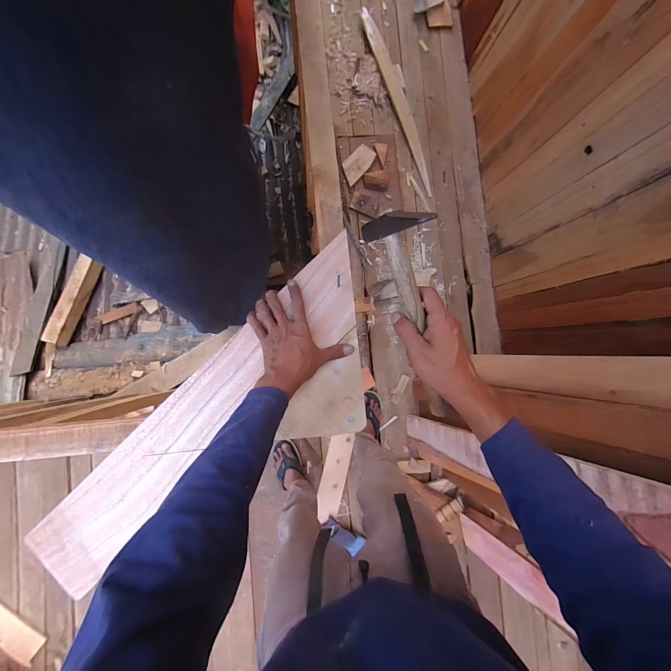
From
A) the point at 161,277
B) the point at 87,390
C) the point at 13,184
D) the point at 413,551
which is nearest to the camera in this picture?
the point at 13,184

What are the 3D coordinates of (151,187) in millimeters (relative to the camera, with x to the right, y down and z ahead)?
(-234, -188, 389)

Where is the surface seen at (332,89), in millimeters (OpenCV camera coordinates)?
(-15, -1042, 1295)

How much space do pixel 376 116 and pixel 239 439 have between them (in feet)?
4.833

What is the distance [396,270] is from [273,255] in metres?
1.445

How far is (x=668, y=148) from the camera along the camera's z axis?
67.8cm

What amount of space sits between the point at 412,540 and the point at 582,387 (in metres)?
0.501

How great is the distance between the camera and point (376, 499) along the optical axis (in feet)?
2.225

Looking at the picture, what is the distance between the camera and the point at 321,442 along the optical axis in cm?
121.6

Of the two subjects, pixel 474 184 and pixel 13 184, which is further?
pixel 474 184

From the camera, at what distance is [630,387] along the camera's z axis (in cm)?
58.9

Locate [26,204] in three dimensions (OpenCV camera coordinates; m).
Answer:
(-0.313, -0.133, 0.310)

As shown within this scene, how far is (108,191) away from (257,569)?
1.330 meters

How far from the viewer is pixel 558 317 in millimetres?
1011

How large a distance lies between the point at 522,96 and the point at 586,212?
0.542 metres

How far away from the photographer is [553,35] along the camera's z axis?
0.945 m

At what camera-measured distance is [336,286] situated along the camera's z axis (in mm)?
477

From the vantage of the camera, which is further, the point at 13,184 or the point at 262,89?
the point at 262,89

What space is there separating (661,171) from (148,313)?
1.965 meters

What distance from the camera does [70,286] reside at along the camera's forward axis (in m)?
1.528

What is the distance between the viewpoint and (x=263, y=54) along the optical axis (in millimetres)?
2001

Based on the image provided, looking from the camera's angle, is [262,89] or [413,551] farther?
[262,89]

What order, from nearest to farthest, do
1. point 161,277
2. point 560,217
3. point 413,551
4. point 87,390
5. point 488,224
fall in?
point 413,551 < point 161,277 < point 560,217 < point 488,224 < point 87,390
